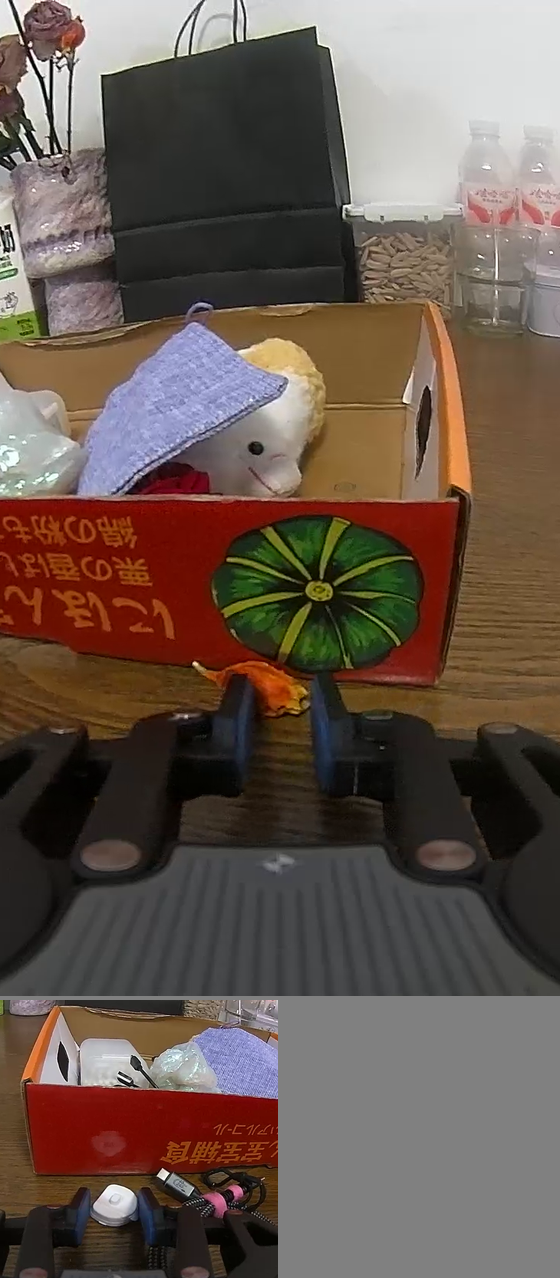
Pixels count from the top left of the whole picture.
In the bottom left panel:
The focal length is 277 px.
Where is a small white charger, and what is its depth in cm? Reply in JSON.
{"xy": [115, 1205], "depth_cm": 15.5}
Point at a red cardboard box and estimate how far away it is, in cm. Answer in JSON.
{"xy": [191, 1134], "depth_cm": 17.4}
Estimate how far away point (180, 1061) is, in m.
0.23
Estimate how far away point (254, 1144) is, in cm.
18.8
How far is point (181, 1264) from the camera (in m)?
0.06
